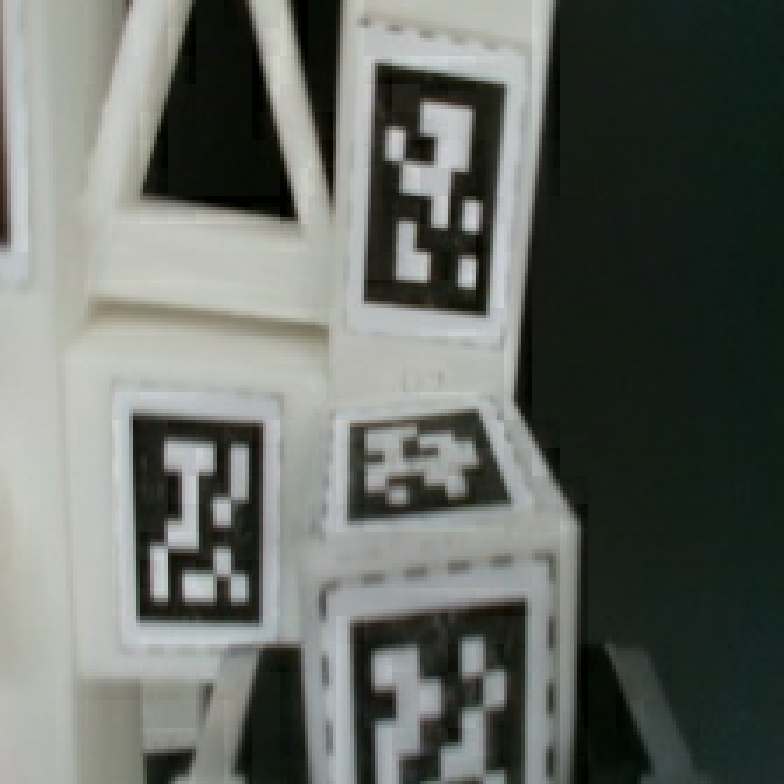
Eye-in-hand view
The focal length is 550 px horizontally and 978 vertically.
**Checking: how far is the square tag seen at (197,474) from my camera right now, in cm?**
8.7

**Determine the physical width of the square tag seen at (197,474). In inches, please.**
1.0

